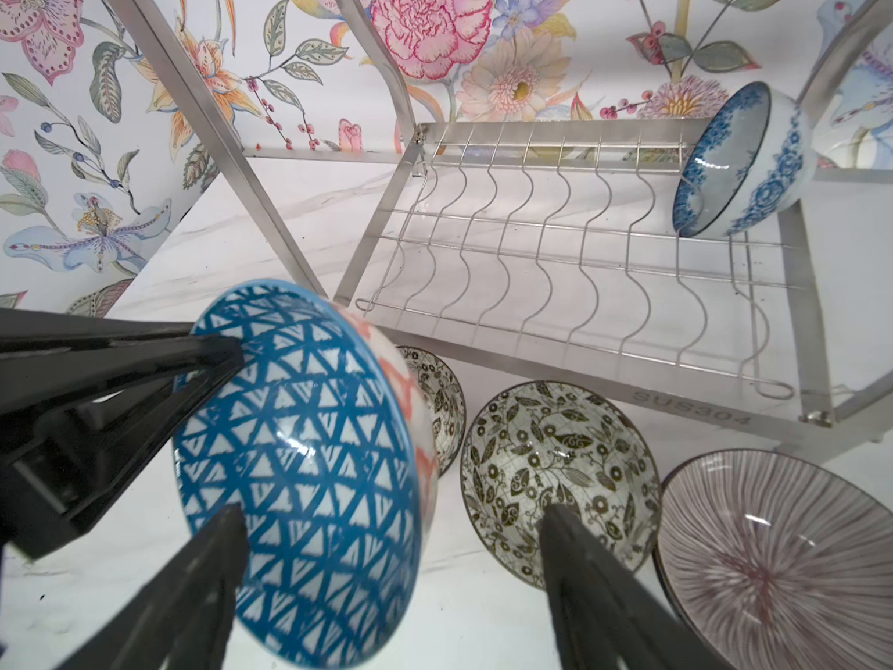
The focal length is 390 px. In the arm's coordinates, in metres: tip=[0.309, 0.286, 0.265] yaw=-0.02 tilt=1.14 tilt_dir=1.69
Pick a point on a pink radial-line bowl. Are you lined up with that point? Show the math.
Pink radial-line bowl: at (812, 552)
Where the gripper would land, going straight down: (409, 540)
Offset right in the image ≈ 0.191 m
Offset up in the image ≈ 0.010 m (as if seen from straight overhead; perspective puts the point's pixel below the landing spot)
Image right, in the arm's axes = (cos(yaw), sin(yaw)) = (cos(-0.02), sin(-0.02)) = (1.000, -0.020)
Image up, in the arm's axes = (-sin(yaw), cos(yaw)) = (0.020, 1.000)
Move = offset right · image right + offset up · image up = 0.191 · (1.000, -0.020) + 0.010 · (0.020, 1.000) = (0.191, 0.006) m
Goal = tip + move = (0.309, 0.286) + (0.191, 0.006) = (0.500, 0.292) m
Distance to move = √(0.191² + 0.006²) = 0.191 m
Lined up (within 0.02 m)? 0.191 ≥ 0.02, so no
